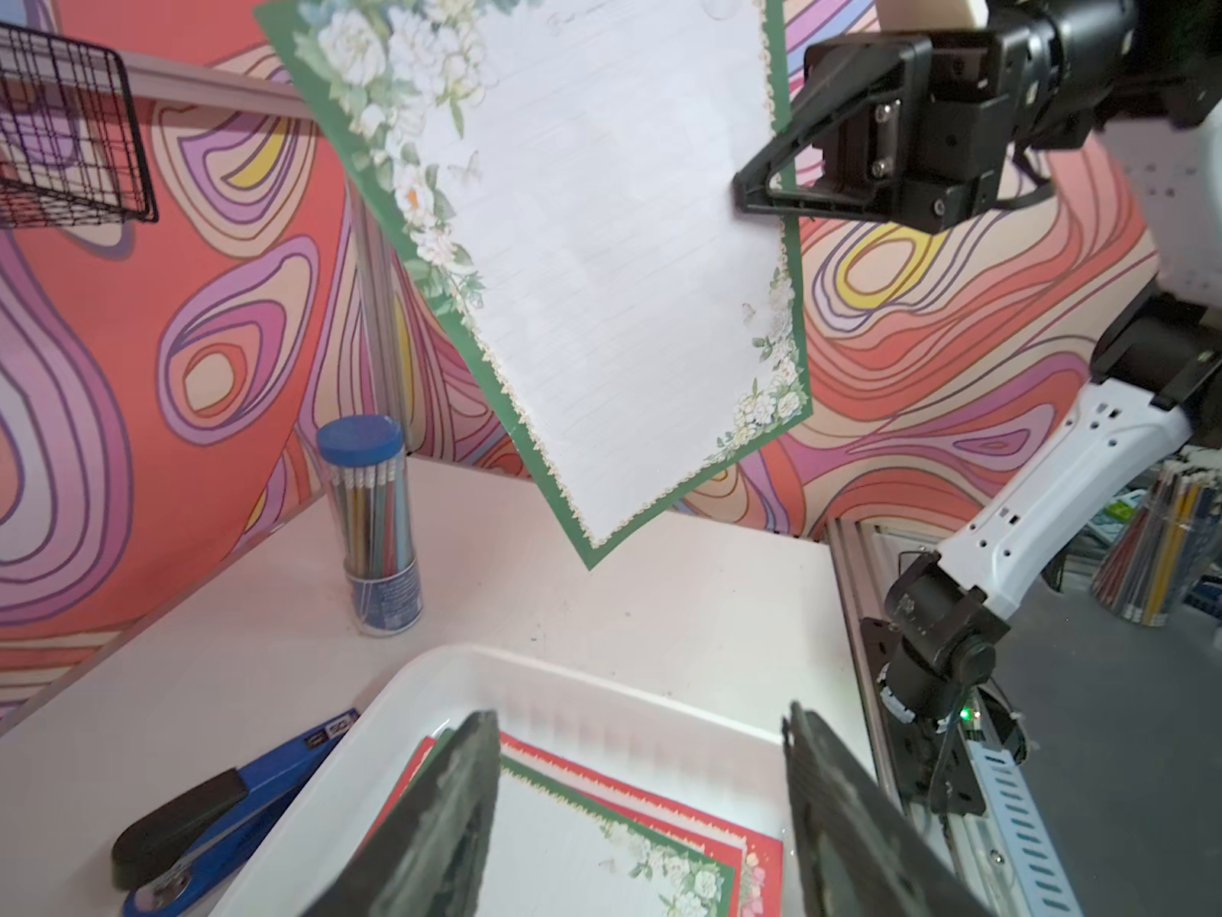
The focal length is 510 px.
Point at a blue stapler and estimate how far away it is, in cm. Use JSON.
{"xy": [195, 838], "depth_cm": 32.3}
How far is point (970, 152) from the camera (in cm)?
21.7
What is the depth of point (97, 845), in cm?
35.4
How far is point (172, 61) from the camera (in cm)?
45.8
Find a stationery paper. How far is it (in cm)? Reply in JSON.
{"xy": [541, 135], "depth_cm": 18.6}
